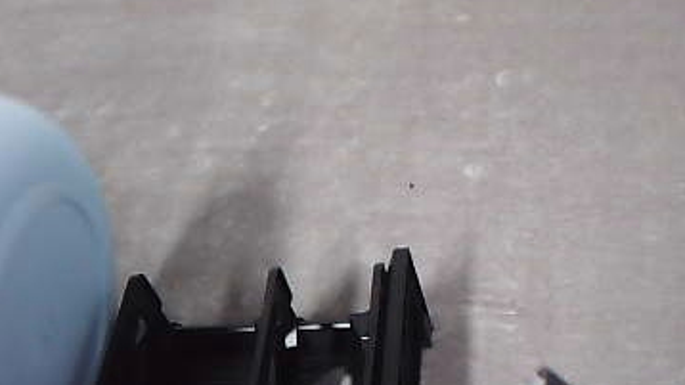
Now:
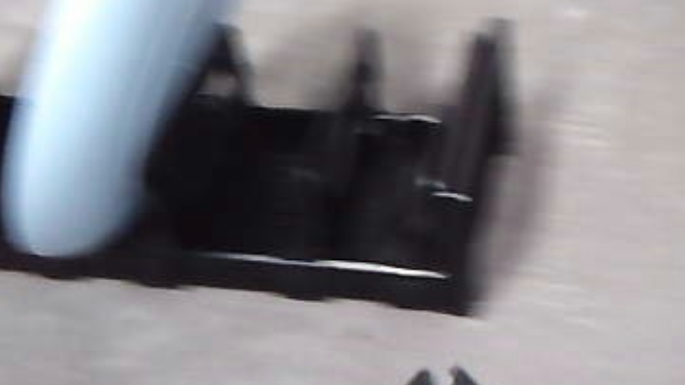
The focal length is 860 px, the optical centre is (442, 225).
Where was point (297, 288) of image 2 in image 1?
out of view
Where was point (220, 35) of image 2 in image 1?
[135, 295]
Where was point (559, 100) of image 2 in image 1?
[468, 278]
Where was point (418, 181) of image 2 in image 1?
out of view
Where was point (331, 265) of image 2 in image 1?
out of view
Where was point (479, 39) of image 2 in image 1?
[387, 278]
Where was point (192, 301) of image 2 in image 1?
out of view
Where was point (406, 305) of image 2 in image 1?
out of view
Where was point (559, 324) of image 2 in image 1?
out of view
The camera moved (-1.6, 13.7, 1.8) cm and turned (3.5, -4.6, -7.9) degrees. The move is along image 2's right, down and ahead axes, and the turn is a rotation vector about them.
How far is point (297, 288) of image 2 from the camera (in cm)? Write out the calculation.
In image 1: out of view, so can't triangulate
Estimated depth: about 40.5 cm
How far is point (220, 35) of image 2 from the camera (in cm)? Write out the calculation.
In image 1: (135, 295)
Lens distortion: small
With the camera's turn undone = (135, 295) rotated by (-3.5, 4.6, 7.9) degrees = (199, 308)
Disparity in y = 308 - 35 = 273 px
Pixels from centre = 308 - 225 = 83 px
Depth = (focal length * move down - pixels from centre * move ahead) / disparity = (860 * 13.7 - 83 * 1.8) / 273 = (11782 - 149.4) / 273 = 11632.6 / 273 = 42.6 cm
